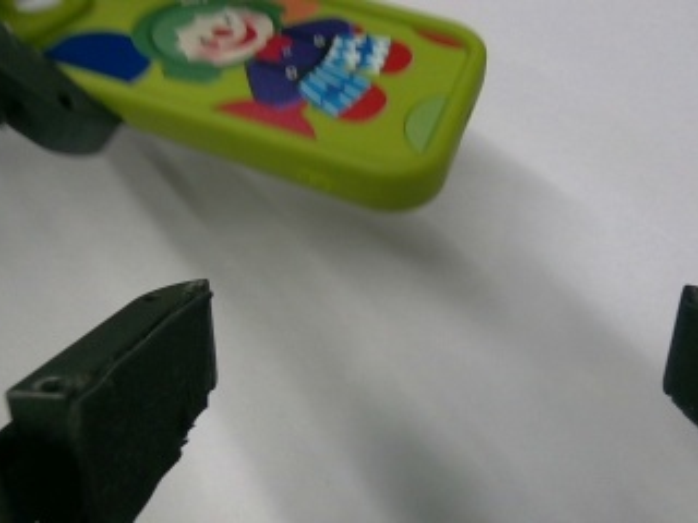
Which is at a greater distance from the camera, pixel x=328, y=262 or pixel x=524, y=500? pixel x=328, y=262
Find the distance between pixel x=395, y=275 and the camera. 17.9 cm
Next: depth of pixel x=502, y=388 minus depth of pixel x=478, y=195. -4.6 cm
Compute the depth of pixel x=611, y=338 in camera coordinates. 15.4 cm
